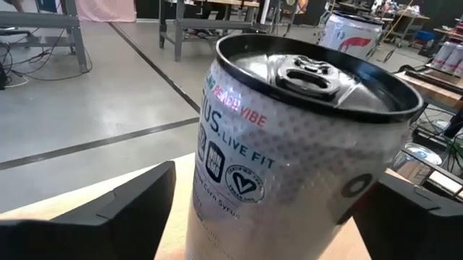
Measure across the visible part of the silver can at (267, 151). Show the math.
True size ≈ 6.1 cm
Opposite edges: (198, 144), (389, 164)
Apparent size = sqrt((389 - 198)^2 + (164 - 144)^2) = 192 px
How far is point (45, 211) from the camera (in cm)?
17.5
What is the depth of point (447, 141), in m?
1.911
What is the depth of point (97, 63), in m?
2.731
